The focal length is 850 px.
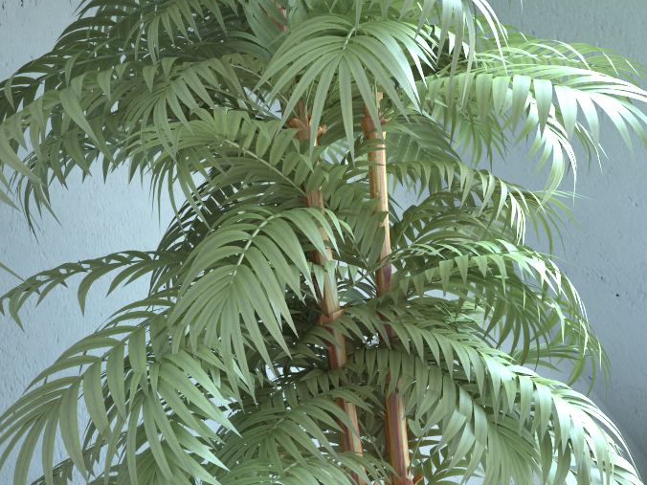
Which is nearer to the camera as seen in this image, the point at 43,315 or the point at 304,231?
the point at 304,231

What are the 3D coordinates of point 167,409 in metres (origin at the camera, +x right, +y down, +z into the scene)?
(-0.17, 0.18, 0.93)

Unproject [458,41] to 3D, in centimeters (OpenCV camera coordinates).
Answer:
(12, -18, 73)

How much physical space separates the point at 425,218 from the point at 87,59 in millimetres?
534

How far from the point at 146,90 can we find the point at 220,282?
0.23 metres

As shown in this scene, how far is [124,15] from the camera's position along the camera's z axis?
1.29 meters

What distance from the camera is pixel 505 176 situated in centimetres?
232

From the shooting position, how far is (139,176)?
7.07 feet

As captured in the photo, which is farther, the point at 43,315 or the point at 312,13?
the point at 43,315

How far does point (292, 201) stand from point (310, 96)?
149 mm

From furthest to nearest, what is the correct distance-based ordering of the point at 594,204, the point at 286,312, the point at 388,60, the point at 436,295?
the point at 436,295 > the point at 594,204 > the point at 286,312 > the point at 388,60

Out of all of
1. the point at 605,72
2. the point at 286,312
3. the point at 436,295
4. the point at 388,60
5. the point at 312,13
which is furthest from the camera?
the point at 436,295

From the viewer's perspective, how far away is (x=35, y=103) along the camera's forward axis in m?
0.86

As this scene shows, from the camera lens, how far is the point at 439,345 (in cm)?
109

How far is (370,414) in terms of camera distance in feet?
3.78

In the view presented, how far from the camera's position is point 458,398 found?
1.07 m

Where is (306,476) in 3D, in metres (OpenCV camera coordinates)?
(-0.02, 0.25, 0.90)

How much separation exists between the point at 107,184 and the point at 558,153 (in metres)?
1.42

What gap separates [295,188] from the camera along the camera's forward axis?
3.60 feet

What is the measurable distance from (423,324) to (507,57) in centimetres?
44

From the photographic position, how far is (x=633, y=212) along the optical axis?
2.09 m

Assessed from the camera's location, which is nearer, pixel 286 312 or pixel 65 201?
pixel 286 312

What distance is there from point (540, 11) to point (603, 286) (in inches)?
35.9
